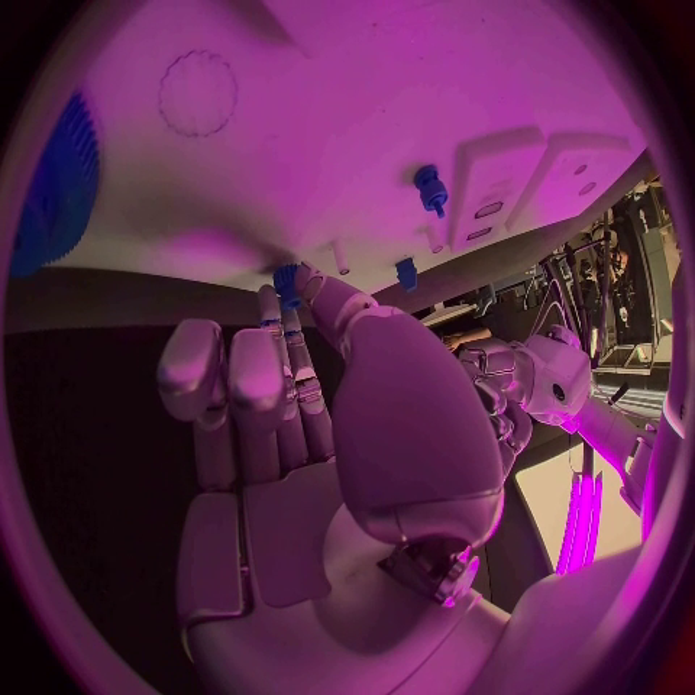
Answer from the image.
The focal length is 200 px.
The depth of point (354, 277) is 19.0 cm.
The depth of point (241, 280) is 12.7 cm.
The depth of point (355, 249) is 14.0 cm.
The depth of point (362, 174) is 7.5 cm.
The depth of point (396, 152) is 6.6 cm.
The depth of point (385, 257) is 16.5 cm.
